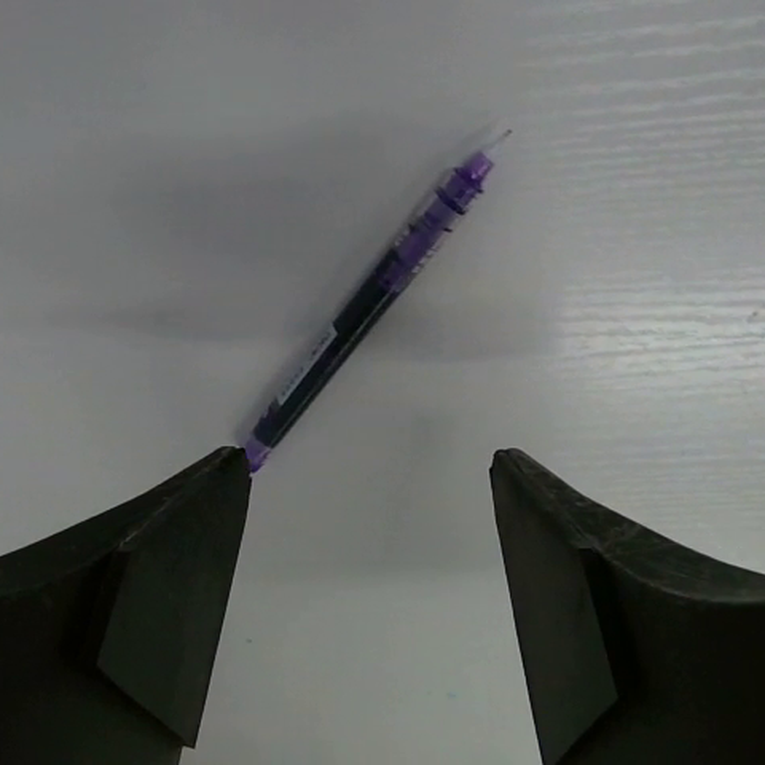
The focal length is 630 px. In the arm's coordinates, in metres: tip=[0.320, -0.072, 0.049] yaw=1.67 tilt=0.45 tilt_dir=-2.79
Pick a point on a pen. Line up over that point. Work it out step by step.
Pen: at (451, 198)
Where the gripper would land: (385, 389)
Gap right in the image ≈ 0.018 m
Gap up in the image ≈ 0.056 m
Image right, in the arm's axes = (cos(yaw), sin(yaw)) = (cos(1.67), sin(1.67)) = (-0.099, 0.995)
Image up, in the arm's axes = (-sin(yaw), cos(yaw)) = (-0.995, -0.099)
Move = gap right × image right + gap up × image up = 0.018 × (-0.099, 0.995) + 0.056 × (-0.995, -0.099) = (-0.058, 0.012) m
New position = tip + move = (0.320, -0.072) + (-0.058, 0.012) = (0.262, -0.060) m
Length of the move = √((-0.058)² + 0.012²) = 0.059 m
Lined up before the move (within 0.02 m)? 0.059 ≥ 0.02, so no
